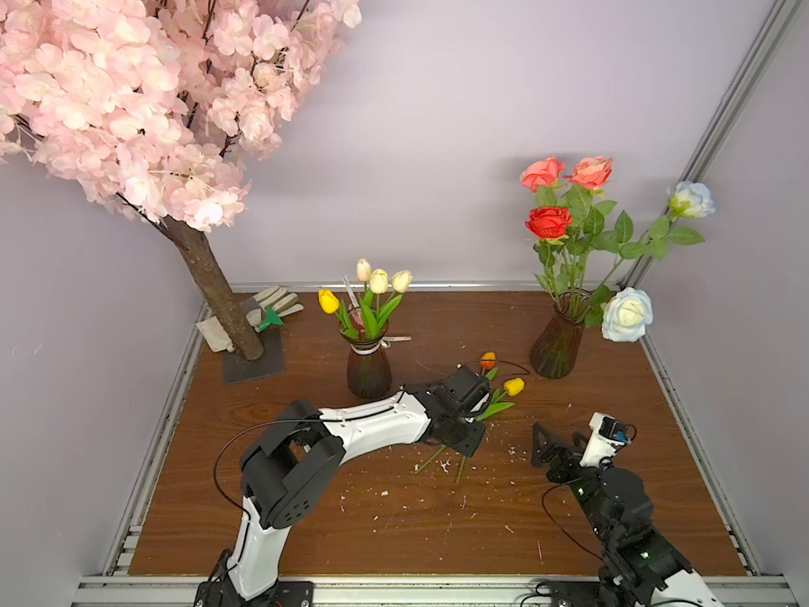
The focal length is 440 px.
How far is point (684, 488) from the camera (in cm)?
87.9
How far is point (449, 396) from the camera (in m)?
0.723
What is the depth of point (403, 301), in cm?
85.3
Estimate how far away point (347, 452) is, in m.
0.501
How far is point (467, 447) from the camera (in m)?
0.802
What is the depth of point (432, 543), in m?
0.819
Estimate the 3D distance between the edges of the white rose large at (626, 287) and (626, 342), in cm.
8.9
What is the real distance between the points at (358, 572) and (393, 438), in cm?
33.5
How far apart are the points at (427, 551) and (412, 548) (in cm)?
2.9
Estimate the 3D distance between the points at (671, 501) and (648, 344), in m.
0.435
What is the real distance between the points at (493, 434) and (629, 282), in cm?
63.3
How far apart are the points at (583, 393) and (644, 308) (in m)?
0.372
